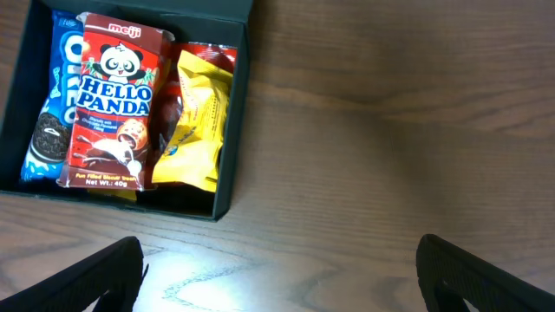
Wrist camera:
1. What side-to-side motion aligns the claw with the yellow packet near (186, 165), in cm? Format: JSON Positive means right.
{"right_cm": -7.4}
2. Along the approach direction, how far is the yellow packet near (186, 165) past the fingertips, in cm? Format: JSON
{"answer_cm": 13.4}
